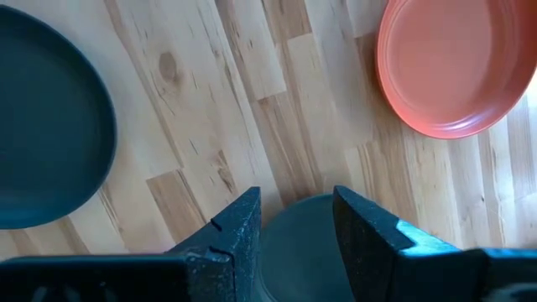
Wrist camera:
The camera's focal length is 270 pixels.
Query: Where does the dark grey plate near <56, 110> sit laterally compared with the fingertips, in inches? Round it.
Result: That's 9 in left.
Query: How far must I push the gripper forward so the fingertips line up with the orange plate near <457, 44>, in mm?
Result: About 245 mm along the axis.
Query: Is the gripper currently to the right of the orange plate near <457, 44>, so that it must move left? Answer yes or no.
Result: No
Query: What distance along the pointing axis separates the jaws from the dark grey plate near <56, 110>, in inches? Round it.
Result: Something like 6 in.
